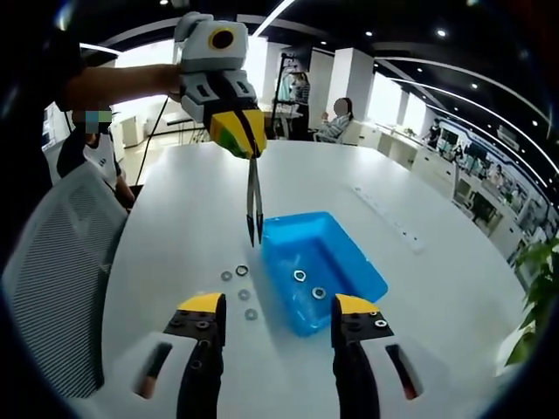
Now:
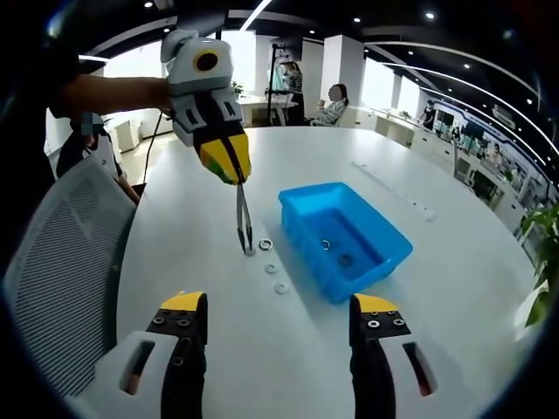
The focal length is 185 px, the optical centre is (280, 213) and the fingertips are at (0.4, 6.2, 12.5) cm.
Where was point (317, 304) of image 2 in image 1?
[285, 335]
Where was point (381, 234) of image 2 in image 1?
[359, 270]
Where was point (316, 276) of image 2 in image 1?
[287, 307]
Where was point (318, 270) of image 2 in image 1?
[289, 301]
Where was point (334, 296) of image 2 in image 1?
[302, 329]
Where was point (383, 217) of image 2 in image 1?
[361, 253]
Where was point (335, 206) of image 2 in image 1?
[318, 235]
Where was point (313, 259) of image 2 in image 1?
[285, 290]
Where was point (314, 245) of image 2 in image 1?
[288, 276]
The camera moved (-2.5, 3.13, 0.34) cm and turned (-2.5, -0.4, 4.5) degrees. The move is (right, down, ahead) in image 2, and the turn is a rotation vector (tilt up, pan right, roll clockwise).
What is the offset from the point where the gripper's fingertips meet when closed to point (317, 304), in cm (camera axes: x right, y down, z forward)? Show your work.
Same point in image 1: (285, 335)
Lens distortion: too large to triangulate
Estimated depth ~ 18.7 cm
Right of the camera ~ 4.1 cm
Down from the camera ~ 10.2 cm
From the fingertips = (right, down, depth) - fingertips = (4.1, 10.2, 18.7) - (0.4, 6.2, 12.5) = (3.7, 4.0, 6.2) cm
Between the fingers? no
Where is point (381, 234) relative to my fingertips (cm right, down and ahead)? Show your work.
Same point in image 1: (359, 270)
Lens distortion: too large to triangulate
Estimated depth ~ 23.4 cm
Right of the camera ~ 14.3 cm
Down from the camera ~ 3.0 cm
From the fingertips = (right, down, depth) - fingertips = (14.3, 3.0, 23.4) - (0.4, 6.2, 12.5) = (13.9, -3.2, 10.9) cm
Between the fingers? no
